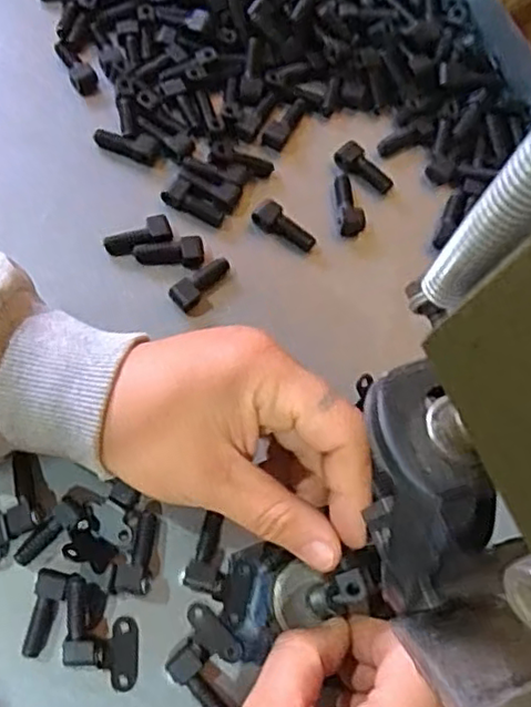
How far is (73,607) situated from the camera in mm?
275

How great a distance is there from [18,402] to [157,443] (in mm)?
56

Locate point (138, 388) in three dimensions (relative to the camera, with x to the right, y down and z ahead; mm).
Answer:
(-47, 13, 243)

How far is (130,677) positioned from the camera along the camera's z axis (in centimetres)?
27.9

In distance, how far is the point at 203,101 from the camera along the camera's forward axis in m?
0.40

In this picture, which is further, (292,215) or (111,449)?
(292,215)

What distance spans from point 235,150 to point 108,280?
104mm

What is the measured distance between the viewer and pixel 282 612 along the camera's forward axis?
28.8 centimetres

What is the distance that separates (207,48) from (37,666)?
0.34 m

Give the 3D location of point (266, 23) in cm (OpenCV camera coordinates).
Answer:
(-0.3, -19.4, 42.3)

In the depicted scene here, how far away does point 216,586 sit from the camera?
0.29 m

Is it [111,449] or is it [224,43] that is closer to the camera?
[111,449]

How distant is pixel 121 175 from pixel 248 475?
20.6 cm

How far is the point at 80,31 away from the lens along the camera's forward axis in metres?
0.41

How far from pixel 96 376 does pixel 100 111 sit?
0.21 metres

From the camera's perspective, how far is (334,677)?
26.9cm

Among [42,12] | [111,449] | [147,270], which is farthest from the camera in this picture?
[42,12]

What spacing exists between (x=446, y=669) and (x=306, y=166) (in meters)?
0.29

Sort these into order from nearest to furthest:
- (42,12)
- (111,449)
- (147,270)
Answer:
1. (111,449)
2. (147,270)
3. (42,12)

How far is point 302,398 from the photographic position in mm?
242

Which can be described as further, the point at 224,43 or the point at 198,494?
the point at 224,43

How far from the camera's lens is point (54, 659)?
0.28m

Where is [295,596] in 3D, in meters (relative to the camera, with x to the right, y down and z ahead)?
(0.011, 0.103, 0.291)
